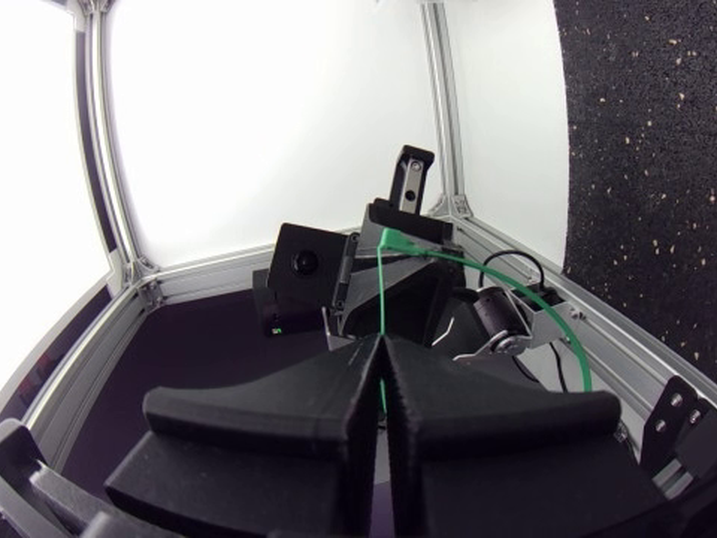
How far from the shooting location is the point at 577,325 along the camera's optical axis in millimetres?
357

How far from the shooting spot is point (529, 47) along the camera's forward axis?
350 mm

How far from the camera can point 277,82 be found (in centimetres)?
60.1

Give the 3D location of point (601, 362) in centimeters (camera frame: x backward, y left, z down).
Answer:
(-31.8, -28.6, 11.7)

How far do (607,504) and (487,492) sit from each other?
0.052 feet

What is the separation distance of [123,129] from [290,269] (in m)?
0.675

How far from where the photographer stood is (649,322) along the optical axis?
10.11 inches

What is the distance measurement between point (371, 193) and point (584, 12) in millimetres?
556

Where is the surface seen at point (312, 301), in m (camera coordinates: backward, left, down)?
(-0.207, 0.028, 0.020)

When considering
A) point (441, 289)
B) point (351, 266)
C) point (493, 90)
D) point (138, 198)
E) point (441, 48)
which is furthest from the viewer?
point (138, 198)

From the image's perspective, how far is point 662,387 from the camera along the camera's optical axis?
0.716 feet

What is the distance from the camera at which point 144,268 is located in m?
0.662

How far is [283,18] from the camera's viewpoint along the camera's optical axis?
54.3 cm

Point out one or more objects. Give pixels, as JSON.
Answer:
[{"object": "tie", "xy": [392, 239]}]

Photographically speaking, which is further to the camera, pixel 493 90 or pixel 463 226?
pixel 463 226

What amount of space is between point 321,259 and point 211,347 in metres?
1.807

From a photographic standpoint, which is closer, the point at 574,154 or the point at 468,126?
the point at 574,154

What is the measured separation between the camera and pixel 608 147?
10.62 inches
